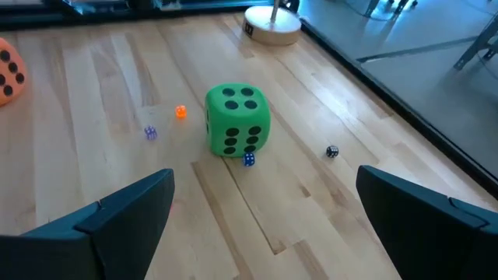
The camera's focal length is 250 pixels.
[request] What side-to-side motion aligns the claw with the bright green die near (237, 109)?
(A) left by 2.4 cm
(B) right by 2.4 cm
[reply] (A) left by 2.4 cm
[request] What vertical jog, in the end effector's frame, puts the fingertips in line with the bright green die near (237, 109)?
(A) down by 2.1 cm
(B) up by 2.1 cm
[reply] (A) down by 2.1 cm
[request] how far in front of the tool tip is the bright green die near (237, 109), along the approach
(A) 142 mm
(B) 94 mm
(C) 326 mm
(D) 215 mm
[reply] (D) 215 mm
